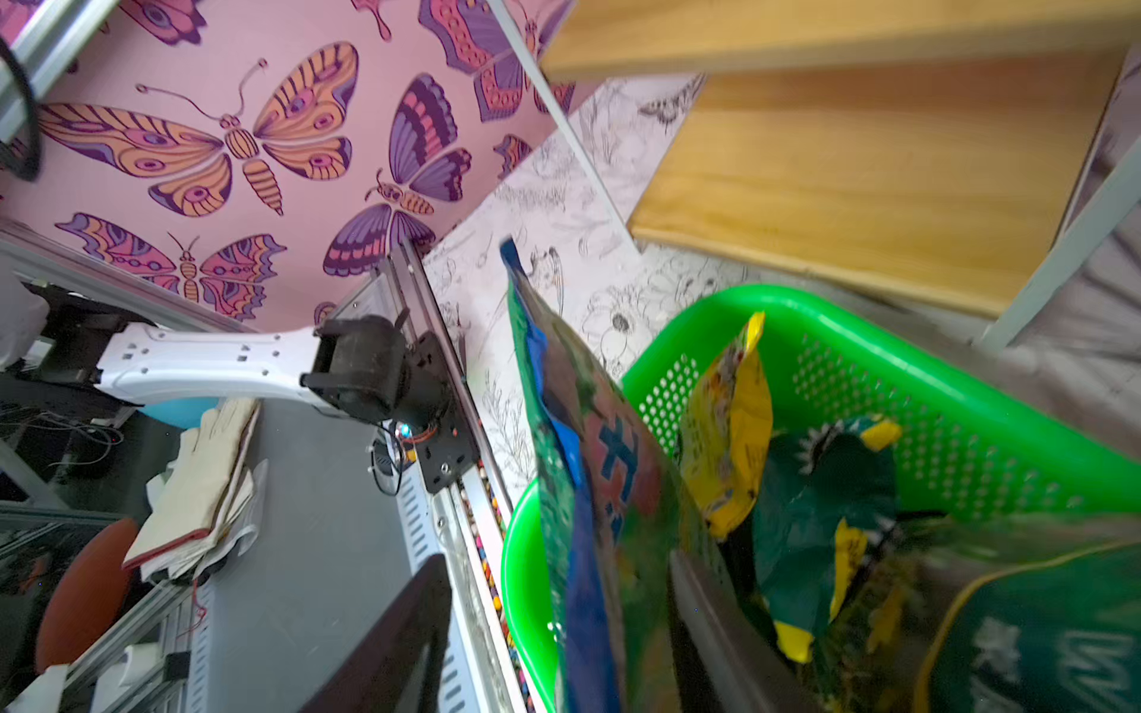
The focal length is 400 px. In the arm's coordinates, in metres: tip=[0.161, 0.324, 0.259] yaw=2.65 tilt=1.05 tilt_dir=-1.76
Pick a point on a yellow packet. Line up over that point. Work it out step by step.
Yellow packet: at (728, 426)
Going straight down, the gripper lands at: (720, 589)
Error right in the image ≈ 0.034 m
Error up in the image ≈ 0.067 m
Image right, in the arm's axes = (cos(yaw), sin(yaw)) = (cos(2.65), sin(2.65)) = (-0.882, 0.472)
Image up, in the arm's axes = (-sin(yaw), cos(yaw)) = (-0.472, -0.882)
Move = error right * image right + error up * image up = 0.034 * (-0.882, 0.472) + 0.067 * (-0.472, -0.882) = (-0.062, -0.043) m
New position = tip + move = (0.161, 0.324) + (-0.062, -0.043) = (0.099, 0.281) m
Length of the move = sqrt((-0.062)^2 + (-0.043)^2) = 0.075 m
Lined up already (within 0.02 m)? 0.075 >= 0.02, so no
